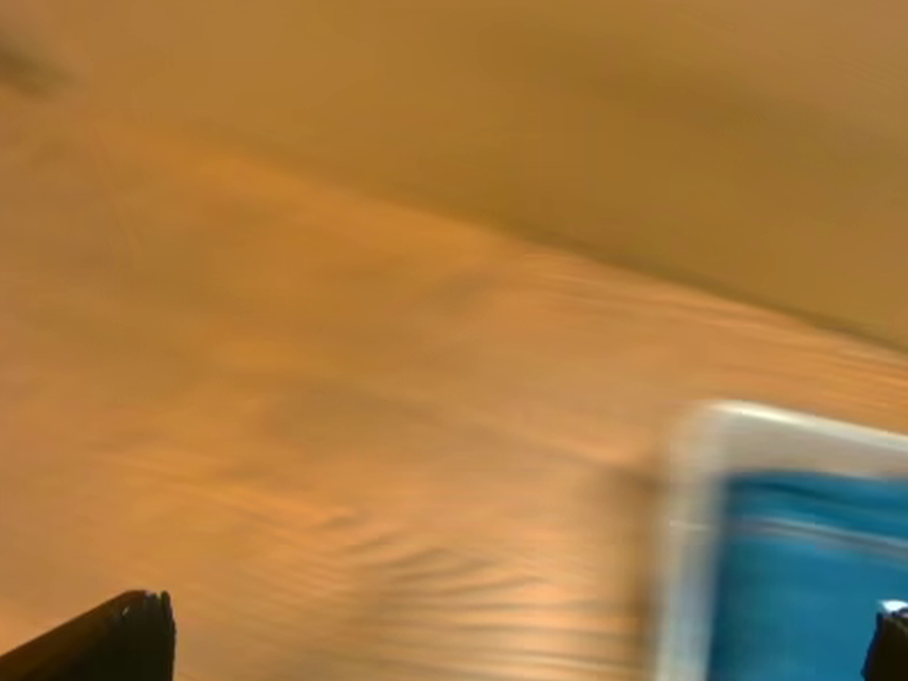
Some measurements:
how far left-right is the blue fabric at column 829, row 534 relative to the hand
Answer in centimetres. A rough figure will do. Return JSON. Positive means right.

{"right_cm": 17}

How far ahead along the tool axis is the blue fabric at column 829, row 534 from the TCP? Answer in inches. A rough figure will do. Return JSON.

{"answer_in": 11}

